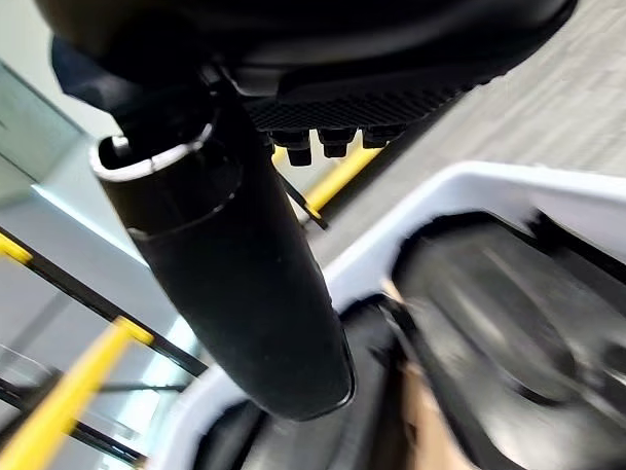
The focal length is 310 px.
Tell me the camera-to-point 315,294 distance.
68 millimeters
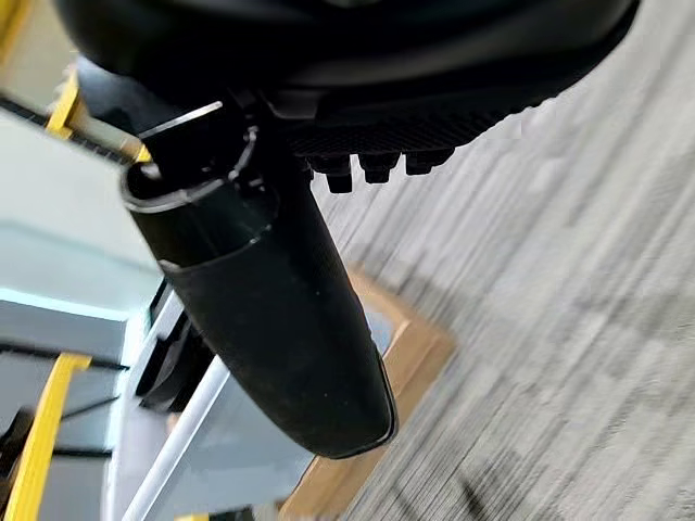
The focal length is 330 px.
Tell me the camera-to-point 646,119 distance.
566 millimeters
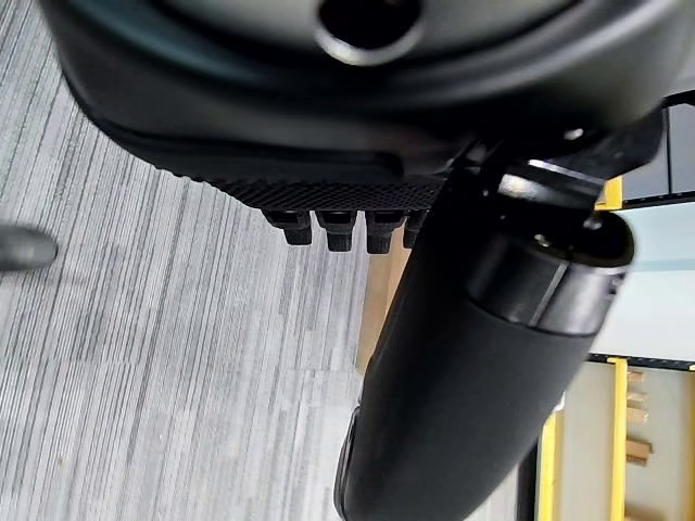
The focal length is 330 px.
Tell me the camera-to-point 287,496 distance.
763 millimeters
